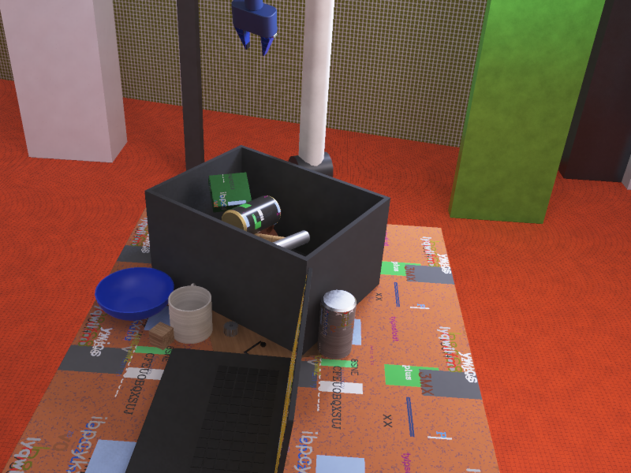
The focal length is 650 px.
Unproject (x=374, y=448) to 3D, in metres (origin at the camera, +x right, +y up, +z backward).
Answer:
(0.096, -0.348, -1.061)

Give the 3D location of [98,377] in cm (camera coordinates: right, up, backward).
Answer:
(-38.9, -25.3, -116.4)

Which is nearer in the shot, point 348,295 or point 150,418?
point 150,418

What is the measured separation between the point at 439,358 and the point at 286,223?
48.9 cm

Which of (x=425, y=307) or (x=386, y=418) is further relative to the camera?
(x=425, y=307)

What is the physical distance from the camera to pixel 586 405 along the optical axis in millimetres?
2233

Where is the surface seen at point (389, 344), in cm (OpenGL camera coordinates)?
(14.6, -21.4, -128.2)

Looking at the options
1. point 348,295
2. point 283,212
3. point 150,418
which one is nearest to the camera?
point 150,418

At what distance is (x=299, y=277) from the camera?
1.150m

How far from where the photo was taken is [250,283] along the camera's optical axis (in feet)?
4.048

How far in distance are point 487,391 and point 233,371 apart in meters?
1.354

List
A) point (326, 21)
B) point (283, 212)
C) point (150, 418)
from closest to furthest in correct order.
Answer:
point (150, 418) < point (326, 21) < point (283, 212)

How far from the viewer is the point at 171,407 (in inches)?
43.22

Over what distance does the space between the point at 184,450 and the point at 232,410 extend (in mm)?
109

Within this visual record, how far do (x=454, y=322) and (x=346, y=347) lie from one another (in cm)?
26.7

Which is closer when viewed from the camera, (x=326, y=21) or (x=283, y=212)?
(x=326, y=21)

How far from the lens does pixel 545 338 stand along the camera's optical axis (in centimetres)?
252.6

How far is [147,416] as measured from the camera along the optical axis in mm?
1078

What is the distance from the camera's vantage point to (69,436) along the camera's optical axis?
104.9 cm

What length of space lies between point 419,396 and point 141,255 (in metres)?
0.720

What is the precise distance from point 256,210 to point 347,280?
0.229 metres

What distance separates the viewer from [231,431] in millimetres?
1060

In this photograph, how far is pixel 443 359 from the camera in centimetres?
125.5
